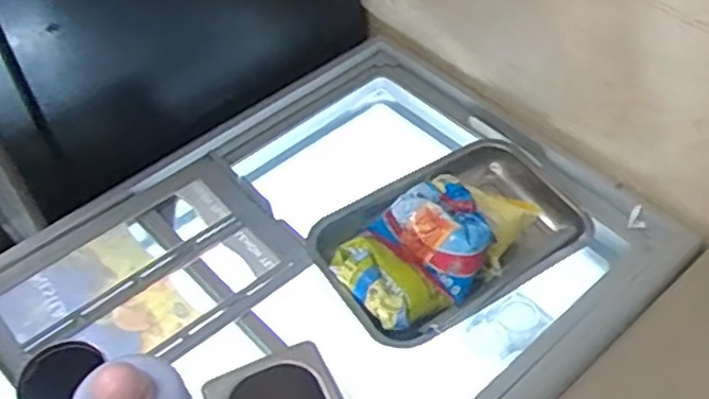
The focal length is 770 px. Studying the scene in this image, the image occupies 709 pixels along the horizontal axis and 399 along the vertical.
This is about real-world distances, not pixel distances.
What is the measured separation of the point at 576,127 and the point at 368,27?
386 mm

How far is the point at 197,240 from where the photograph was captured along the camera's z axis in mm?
897

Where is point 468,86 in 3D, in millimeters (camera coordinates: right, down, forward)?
(159, -157, 1067)

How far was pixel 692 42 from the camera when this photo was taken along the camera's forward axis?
0.82m

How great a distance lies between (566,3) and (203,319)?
57.0 cm

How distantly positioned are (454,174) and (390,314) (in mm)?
247

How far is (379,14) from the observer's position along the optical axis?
1.12 m

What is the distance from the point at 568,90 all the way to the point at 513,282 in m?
0.29

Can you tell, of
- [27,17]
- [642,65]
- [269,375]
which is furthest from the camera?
[642,65]

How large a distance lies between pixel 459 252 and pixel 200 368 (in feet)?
0.99

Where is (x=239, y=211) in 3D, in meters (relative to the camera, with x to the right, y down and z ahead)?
(-0.142, 0.015, 0.959)

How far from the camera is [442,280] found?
2.687 ft

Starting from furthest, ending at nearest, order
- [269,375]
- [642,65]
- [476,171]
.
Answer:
[476,171] → [642,65] → [269,375]

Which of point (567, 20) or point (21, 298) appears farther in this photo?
point (567, 20)

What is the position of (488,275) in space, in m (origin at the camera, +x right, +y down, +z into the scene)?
(0.150, 0.085, 0.853)

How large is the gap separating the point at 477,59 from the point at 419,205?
0.31 meters

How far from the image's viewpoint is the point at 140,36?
3.161 feet

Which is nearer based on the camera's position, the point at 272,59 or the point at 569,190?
the point at 569,190

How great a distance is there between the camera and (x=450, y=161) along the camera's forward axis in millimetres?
975

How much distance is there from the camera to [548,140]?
3.397 ft

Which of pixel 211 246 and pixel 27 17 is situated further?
pixel 211 246

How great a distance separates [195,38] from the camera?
1.03 meters

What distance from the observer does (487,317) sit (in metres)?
1.09
